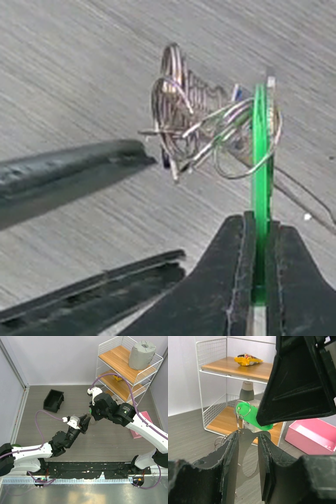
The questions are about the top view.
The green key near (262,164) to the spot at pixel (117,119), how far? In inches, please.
12.6 inches.
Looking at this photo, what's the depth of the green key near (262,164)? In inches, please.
5.3 inches.
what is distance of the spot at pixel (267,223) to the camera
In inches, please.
5.4 inches.
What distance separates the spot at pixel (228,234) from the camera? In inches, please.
5.3 inches.
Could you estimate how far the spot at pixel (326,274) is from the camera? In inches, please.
16.7 inches.
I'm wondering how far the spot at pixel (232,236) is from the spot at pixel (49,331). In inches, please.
1.8 inches.
